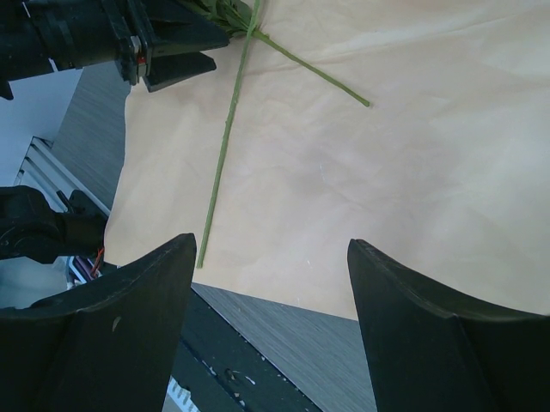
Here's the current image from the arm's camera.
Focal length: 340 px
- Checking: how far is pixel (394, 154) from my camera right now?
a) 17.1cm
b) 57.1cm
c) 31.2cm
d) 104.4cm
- c
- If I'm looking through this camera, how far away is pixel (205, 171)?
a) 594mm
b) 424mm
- b
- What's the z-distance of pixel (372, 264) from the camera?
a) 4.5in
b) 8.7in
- a
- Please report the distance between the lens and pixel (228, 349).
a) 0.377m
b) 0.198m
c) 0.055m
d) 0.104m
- a
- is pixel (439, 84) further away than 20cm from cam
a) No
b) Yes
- b
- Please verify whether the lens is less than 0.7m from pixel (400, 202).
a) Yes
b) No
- a
